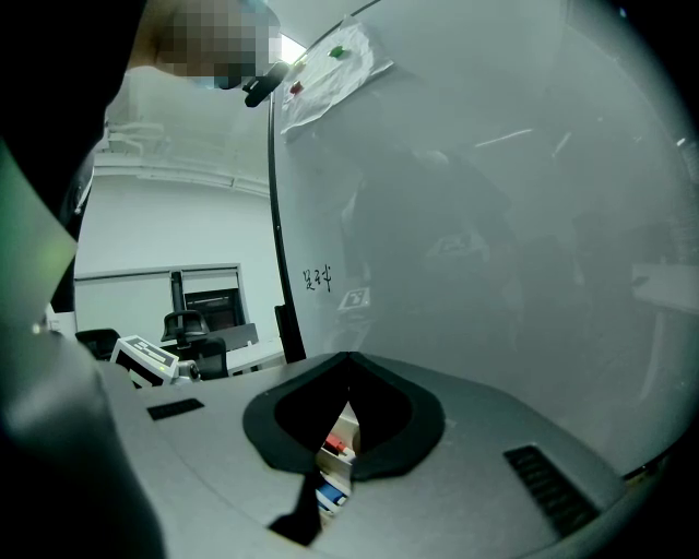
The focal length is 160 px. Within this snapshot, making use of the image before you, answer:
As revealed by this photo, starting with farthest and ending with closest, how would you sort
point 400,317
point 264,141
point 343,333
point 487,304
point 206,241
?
point 264,141 → point 206,241 → point 343,333 → point 400,317 → point 487,304

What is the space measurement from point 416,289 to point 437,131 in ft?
0.424

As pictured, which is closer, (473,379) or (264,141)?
(473,379)

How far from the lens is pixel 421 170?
0.111m

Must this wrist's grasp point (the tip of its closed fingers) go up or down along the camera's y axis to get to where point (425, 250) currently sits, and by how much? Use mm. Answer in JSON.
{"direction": "up", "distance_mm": 72}

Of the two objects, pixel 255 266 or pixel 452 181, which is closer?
pixel 452 181

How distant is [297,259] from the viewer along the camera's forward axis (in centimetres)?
20.9

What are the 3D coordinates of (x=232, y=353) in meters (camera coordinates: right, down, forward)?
(-1.178, 0.764, 1.334)

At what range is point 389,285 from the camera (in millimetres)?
136

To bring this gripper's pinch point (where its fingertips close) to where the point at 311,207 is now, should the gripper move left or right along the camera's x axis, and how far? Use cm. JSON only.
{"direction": "left", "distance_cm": 4.0}

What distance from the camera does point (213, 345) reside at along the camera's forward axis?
0.838m

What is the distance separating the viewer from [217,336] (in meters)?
0.898

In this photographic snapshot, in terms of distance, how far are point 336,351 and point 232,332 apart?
1885 millimetres

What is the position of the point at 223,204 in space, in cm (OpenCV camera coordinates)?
(-170.3, -94.7, 177.1)

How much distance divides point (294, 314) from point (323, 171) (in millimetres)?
188

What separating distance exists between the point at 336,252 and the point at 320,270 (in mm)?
31

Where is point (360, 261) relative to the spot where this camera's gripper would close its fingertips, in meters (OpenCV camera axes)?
(0.016, -0.066, 0.045)

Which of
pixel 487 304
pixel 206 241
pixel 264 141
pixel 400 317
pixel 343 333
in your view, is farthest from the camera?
pixel 264 141

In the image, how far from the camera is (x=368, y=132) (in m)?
0.132

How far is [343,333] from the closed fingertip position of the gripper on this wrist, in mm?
65

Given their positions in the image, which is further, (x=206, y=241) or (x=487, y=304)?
(x=206, y=241)

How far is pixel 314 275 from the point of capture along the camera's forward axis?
0.192 metres

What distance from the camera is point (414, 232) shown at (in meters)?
0.120

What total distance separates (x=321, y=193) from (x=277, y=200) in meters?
0.102

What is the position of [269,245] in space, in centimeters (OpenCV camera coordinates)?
(-116.6, -43.7, 217.9)

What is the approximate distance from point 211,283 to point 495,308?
7.629ft

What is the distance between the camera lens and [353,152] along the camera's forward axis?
0.476 feet
